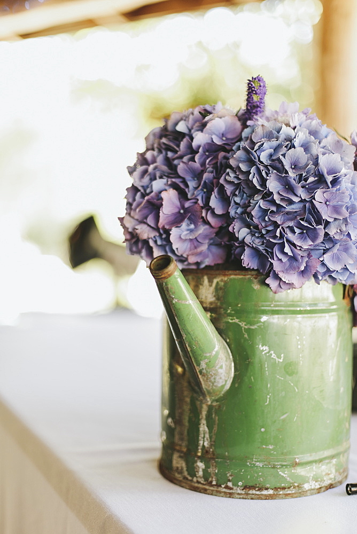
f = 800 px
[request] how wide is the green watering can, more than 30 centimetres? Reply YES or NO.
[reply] NO
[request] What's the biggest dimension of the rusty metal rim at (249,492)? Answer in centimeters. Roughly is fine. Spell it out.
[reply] twenty centimetres
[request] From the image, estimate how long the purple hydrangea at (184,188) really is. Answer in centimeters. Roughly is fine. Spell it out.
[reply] seventeen centimetres
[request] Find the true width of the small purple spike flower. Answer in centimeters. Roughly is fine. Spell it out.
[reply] two centimetres
